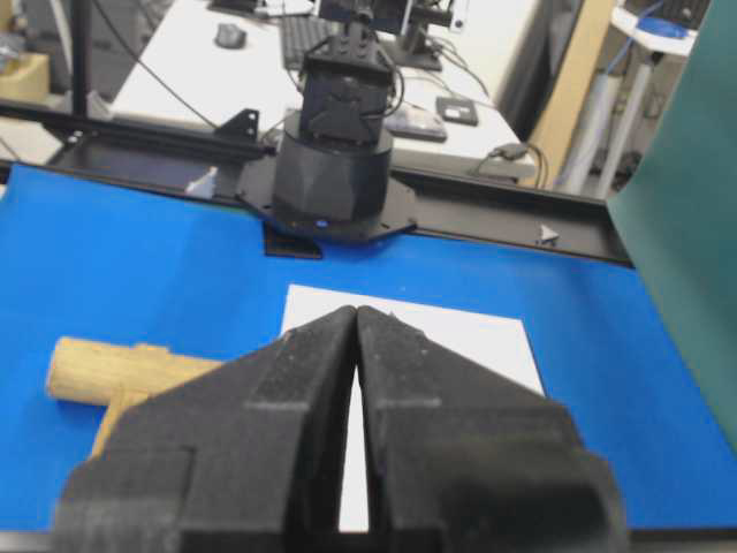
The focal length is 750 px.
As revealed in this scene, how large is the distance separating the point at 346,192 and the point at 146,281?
21.2 cm

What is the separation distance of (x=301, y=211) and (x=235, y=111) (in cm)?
36.0

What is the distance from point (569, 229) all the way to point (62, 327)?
0.586 meters

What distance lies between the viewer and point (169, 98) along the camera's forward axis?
3.407 feet

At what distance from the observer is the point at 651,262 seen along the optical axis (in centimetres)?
76.1

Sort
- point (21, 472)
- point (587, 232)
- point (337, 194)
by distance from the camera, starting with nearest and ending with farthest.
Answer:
1. point (21, 472)
2. point (337, 194)
3. point (587, 232)

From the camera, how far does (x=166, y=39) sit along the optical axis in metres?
1.277

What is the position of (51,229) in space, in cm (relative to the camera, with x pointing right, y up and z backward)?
(-28.9, 5.3, -69.0)

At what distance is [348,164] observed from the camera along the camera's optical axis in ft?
2.351

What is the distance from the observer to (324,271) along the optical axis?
2.334ft

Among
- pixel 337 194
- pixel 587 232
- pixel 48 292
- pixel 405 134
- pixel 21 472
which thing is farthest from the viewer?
pixel 405 134

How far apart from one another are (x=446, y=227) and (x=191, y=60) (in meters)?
0.600

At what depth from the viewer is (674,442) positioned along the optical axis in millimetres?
583

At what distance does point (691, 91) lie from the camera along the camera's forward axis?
71.7 centimetres

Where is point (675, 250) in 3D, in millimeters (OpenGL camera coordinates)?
(298, 35, -715)

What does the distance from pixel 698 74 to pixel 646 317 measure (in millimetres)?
237

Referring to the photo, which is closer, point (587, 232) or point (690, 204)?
point (690, 204)

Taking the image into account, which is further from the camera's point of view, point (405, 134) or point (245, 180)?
point (405, 134)

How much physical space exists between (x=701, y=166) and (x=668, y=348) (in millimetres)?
170

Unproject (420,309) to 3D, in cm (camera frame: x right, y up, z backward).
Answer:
(5.2, -2.0, -68.3)

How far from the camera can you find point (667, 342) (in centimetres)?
71.1

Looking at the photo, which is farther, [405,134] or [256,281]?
[405,134]

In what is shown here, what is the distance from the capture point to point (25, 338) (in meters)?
0.555
